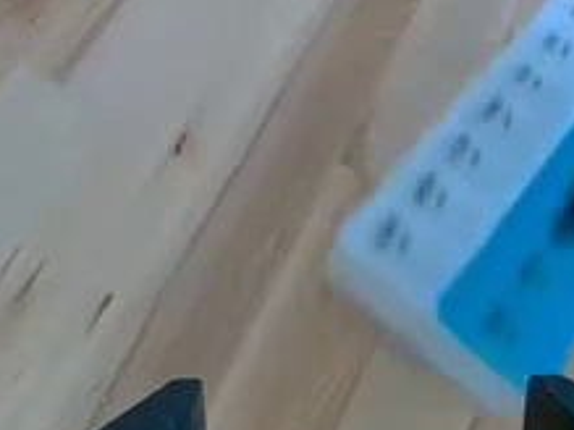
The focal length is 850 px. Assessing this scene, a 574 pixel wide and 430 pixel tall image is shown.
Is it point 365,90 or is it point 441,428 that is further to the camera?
point 365,90

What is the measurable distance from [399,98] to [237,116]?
7.7 centimetres

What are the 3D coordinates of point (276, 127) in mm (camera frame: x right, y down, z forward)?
(-4, -37, 363)

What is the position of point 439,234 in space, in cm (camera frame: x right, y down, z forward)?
(5.7, 0.8, 31.9)

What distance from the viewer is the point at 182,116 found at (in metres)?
0.35

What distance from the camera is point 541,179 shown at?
1.119ft

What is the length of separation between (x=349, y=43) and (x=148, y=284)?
155 mm

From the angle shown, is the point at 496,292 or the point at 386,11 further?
the point at 386,11

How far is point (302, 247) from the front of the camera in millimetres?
336

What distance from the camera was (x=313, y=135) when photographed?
14.35 inches

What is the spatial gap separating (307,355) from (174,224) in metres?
0.07

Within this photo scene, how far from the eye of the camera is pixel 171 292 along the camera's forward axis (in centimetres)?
31.4

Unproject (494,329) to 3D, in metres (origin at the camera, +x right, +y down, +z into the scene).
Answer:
(0.075, 0.042, 0.305)

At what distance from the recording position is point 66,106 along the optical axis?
0.34m

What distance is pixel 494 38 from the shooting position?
41.8 cm

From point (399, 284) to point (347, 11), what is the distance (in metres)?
0.15

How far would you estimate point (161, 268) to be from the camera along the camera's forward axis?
31.8 centimetres

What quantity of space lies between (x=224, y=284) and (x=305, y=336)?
36mm

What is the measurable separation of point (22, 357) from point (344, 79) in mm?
185

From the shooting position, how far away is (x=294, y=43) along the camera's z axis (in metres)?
0.39

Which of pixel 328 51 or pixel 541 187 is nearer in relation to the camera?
pixel 541 187
